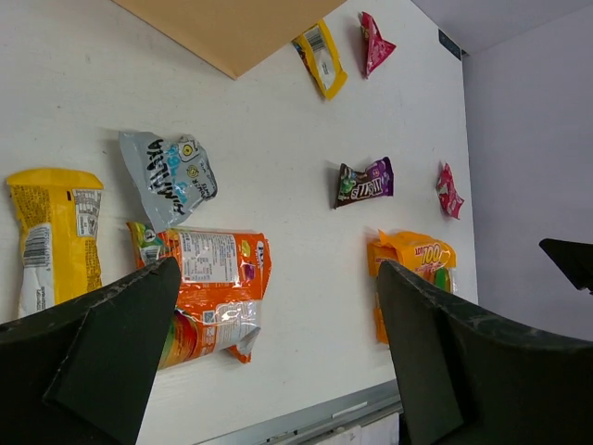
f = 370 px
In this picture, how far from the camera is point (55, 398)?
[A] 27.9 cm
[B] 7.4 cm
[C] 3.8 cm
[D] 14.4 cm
[B]

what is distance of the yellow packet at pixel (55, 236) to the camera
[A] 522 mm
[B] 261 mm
[B]

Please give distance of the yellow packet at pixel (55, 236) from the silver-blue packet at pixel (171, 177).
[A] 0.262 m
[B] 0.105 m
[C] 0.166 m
[B]

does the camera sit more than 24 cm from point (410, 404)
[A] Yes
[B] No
[B]

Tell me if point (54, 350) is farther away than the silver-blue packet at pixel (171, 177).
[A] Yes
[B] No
[B]

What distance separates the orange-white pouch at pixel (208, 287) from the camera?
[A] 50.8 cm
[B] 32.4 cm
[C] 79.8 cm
[B]

